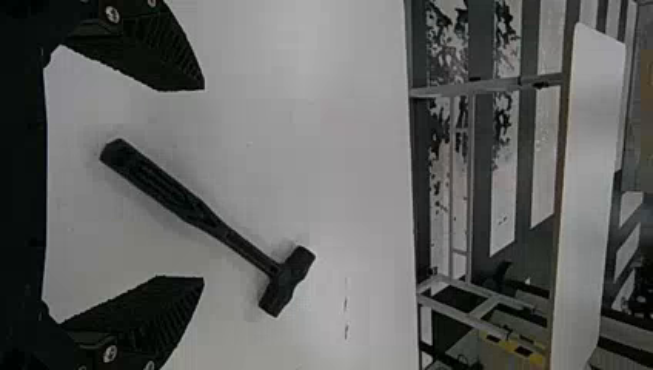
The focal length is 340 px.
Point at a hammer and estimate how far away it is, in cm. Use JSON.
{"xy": [120, 158], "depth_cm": 23.0}
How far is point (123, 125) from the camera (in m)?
0.240
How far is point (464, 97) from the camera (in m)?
1.929
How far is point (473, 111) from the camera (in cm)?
155.6
